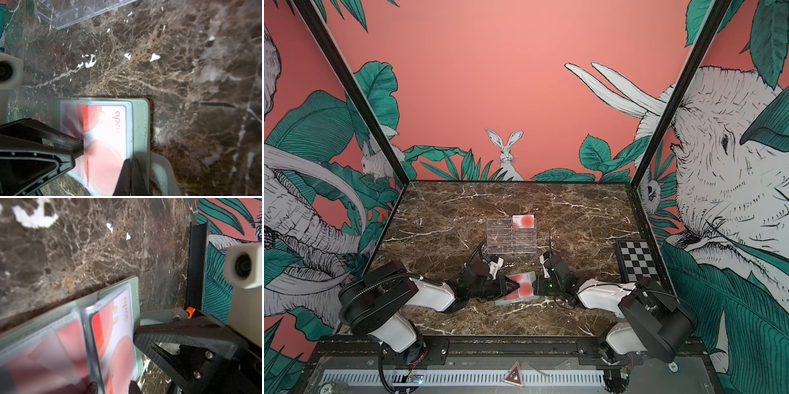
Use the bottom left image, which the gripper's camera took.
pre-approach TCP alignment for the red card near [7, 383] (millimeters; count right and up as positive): (-38, 39)
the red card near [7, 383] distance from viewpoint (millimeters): 55
